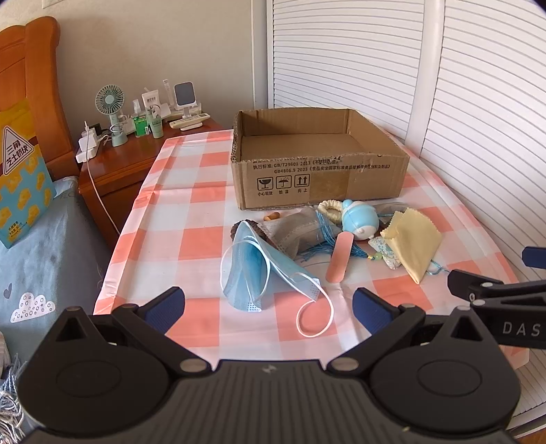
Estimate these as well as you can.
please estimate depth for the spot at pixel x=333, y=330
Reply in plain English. It's 21.9 centimetres away.
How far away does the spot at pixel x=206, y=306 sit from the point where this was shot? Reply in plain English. About 24.3 centimetres from the camera.
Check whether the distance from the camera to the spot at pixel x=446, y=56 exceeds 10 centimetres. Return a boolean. true
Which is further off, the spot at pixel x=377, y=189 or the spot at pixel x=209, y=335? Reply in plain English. The spot at pixel x=377, y=189, by depth.
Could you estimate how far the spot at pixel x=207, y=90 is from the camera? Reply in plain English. Depth: 95.5 centimetres.
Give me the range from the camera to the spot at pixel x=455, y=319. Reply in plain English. Estimated at 6.9 centimetres.
